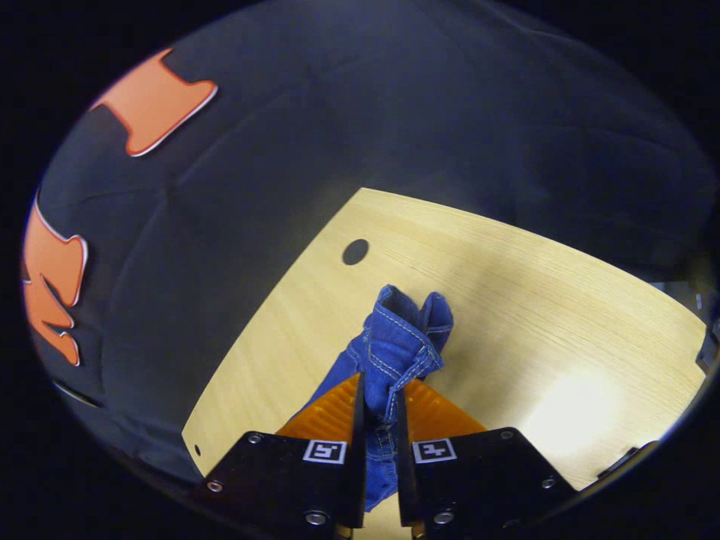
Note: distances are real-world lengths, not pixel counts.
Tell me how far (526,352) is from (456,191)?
1.617 ft

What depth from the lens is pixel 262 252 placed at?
460 mm

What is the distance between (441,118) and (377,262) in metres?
0.40

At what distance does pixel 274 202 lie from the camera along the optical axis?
418 mm

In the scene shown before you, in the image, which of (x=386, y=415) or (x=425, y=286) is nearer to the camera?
(x=386, y=415)

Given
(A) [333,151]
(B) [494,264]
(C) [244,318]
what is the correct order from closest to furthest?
(B) [494,264]
(A) [333,151]
(C) [244,318]

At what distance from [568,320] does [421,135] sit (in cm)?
49.2

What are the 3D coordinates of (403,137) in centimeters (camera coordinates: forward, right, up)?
(45.2, 9.2, 33.4)

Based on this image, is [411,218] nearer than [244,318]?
Yes

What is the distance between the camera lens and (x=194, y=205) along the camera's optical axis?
0.32 m

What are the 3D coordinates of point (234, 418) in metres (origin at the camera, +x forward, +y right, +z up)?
(0.368, -0.277, -0.354)

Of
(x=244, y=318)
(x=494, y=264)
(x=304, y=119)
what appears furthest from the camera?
(x=244, y=318)

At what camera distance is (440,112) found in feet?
1.32

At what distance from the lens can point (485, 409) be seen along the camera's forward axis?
0.573 ft

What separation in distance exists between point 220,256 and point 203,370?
36.1cm

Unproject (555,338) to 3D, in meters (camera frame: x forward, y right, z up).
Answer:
(0.174, 0.196, -0.078)

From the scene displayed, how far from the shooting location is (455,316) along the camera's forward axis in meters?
0.26

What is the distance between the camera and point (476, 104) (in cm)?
36.6

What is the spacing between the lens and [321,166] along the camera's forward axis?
431mm

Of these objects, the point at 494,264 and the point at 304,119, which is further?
the point at 304,119

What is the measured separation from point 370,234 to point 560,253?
316mm

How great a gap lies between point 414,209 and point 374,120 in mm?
228

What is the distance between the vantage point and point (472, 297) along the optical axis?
0.26 metres
